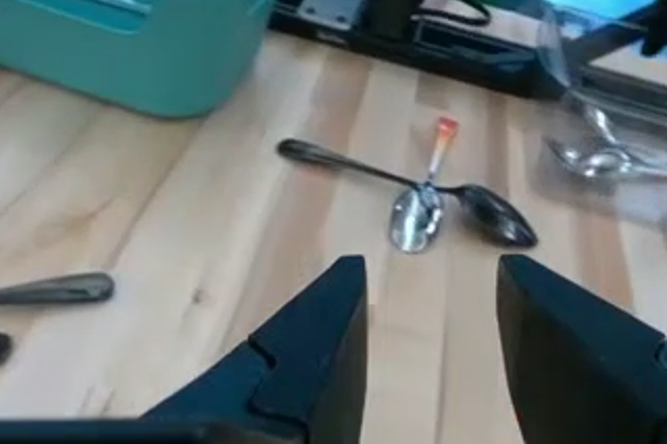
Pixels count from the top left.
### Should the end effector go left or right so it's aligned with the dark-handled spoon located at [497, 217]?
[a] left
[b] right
[b]

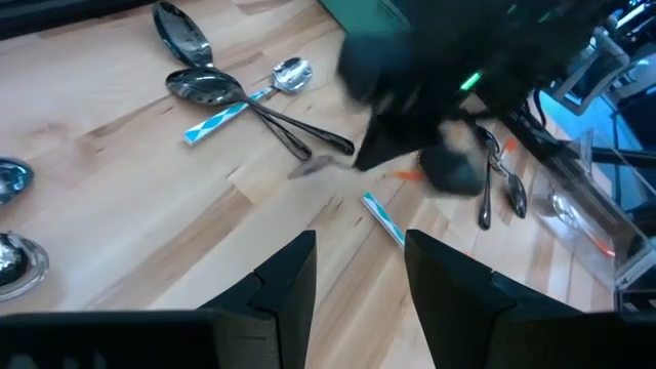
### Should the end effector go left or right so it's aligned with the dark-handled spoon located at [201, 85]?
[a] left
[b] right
[a]

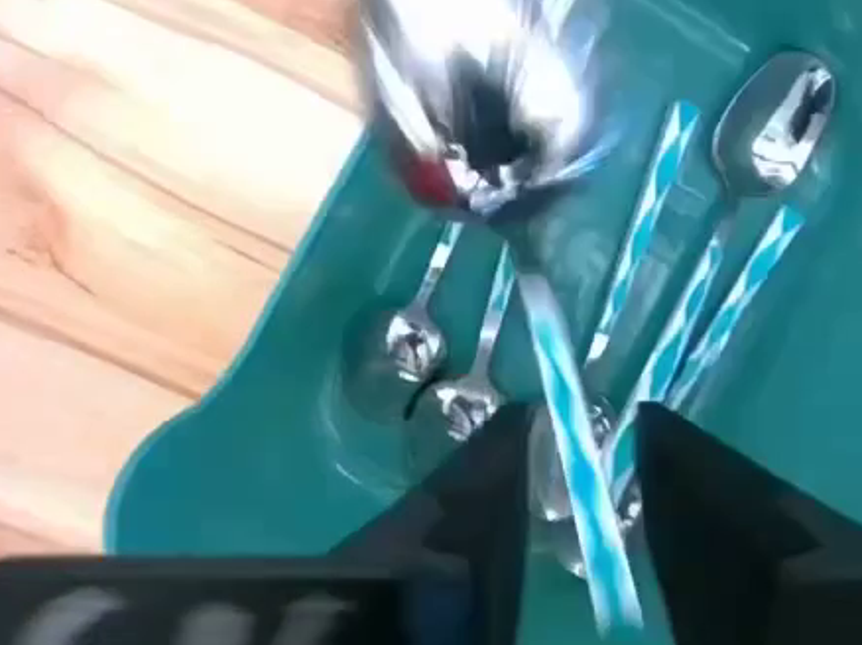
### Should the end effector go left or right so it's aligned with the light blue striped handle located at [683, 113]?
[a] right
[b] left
[a]

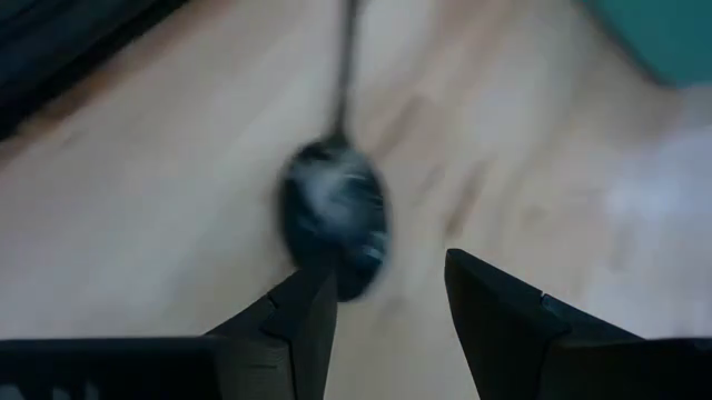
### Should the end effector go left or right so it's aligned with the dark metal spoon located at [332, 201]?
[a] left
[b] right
[a]

